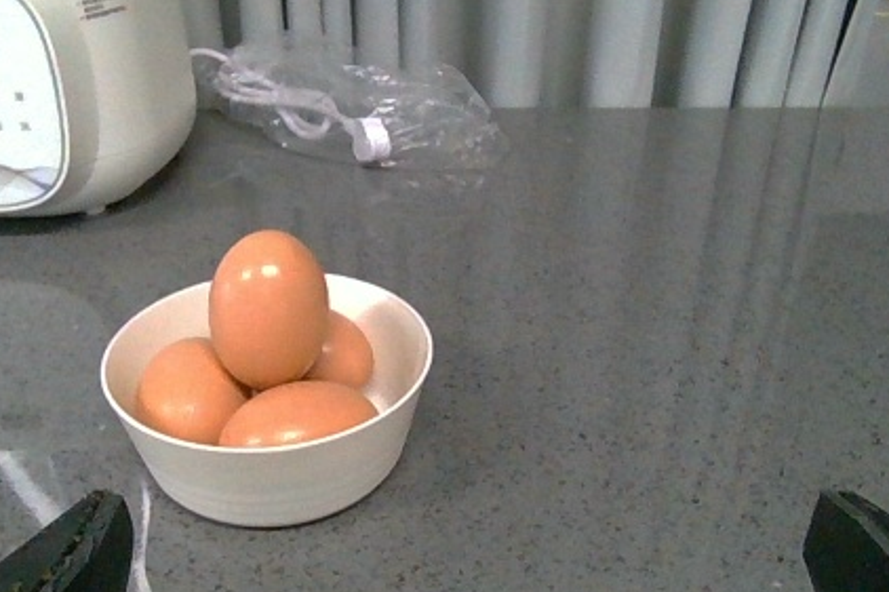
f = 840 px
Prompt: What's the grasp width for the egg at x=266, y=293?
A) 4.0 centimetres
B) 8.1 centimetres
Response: A) 4.0 centimetres

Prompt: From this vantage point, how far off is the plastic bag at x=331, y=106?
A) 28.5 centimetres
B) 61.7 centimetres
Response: B) 61.7 centimetres

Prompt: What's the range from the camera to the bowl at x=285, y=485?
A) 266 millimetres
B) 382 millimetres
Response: A) 266 millimetres

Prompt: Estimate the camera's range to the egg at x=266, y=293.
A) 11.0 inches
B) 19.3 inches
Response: A) 11.0 inches

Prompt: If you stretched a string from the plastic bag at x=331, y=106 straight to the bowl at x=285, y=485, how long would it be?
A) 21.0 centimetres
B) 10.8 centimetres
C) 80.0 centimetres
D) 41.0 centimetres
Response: D) 41.0 centimetres

